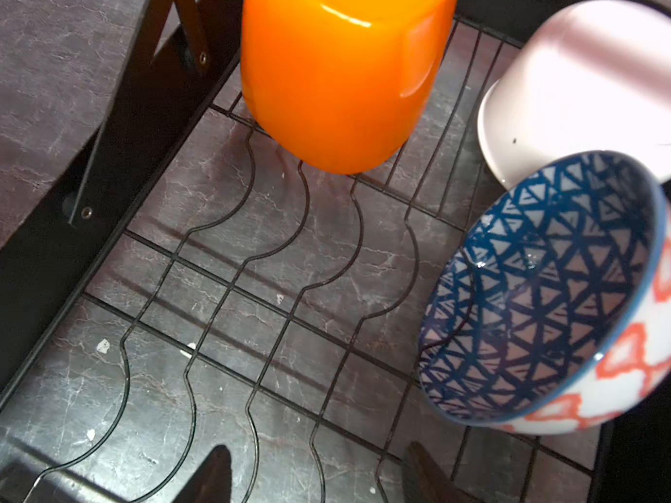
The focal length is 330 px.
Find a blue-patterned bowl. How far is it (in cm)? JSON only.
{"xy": [563, 307], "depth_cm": 16.5}
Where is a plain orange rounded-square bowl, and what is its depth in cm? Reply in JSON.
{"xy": [340, 56], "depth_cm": 13.5}
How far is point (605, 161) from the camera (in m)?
0.12
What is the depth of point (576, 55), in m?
0.17
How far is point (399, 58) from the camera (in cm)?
14.0
